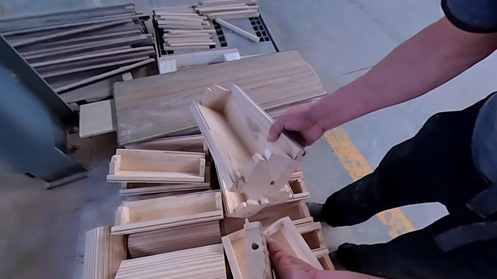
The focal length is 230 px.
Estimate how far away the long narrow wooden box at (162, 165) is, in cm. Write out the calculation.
Edge pixels: (109, 164), (205, 168)
Real size ≈ 40.7 cm
Apparent size = √((205 − 109)² + (168 − 164)²) = 96 px
Distance = focal length × real size ÷ apparent size = 230 × 40.7 ÷ 96 = 97.5 cm
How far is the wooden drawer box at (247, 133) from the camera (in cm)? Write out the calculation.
Edge pixels: (193, 100), (283, 186)
Real size ≈ 30.3 cm
Apparent size = √((283 − 193)² + (186 − 100)²) = 124 px
Distance = focal length × real size ÷ apparent size = 230 × 30.3 ÷ 124 = 56.2 cm
